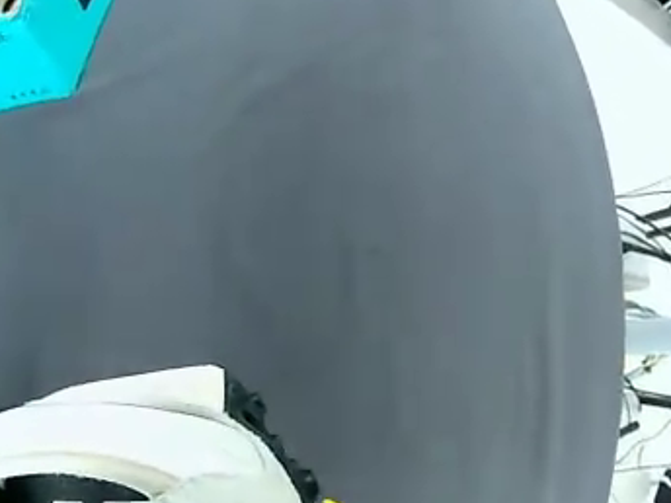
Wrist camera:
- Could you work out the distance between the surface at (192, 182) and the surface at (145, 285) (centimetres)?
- 10.7 centimetres
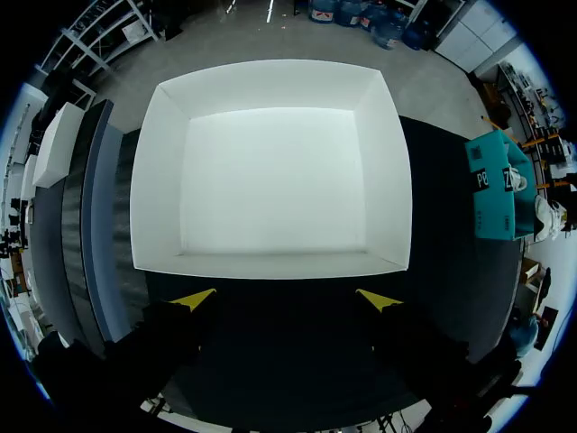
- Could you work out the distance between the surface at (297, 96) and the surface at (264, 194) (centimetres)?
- 20.4 centimetres
